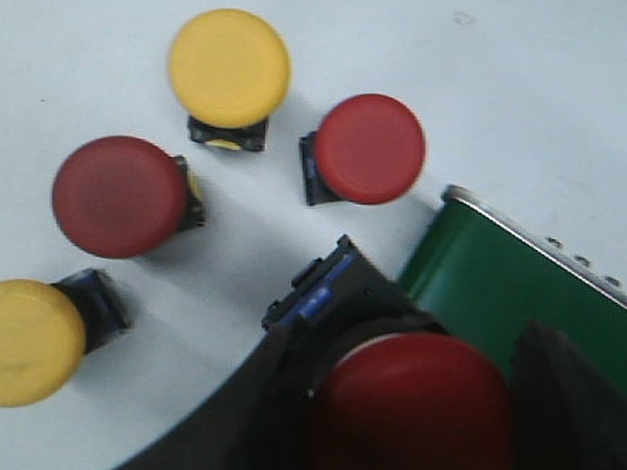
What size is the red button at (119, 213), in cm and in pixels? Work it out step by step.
True span ≈ 3.7 cm
Edges: (119, 136), (119, 257)
Span in pixels = 257 - 136 = 121 px
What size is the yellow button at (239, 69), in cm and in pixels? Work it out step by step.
True span ≈ 3.7 cm
Edges: (169, 69), (289, 69)
Span in pixels = 289 - 169 = 120 px
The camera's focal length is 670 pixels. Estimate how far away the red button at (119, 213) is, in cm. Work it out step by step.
Distance from the camera = focal length * true span / span in pixels = 670 * 3.7 / 121 = 20.5 cm
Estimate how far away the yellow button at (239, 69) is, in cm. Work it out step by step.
Distance from the camera = focal length * true span / span in pixels = 670 * 3.7 / 120 = 20.7 cm
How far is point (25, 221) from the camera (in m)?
0.270
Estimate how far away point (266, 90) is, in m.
0.218
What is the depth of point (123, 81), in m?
0.279
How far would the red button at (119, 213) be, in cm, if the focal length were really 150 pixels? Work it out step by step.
Distance from the camera = focal length * true span / span in pixels = 150 * 3.7 / 121 = 4.6 cm
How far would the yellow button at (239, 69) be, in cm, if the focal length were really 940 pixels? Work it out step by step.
Distance from the camera = focal length * true span / span in pixels = 940 * 3.7 / 120 = 29.0 cm
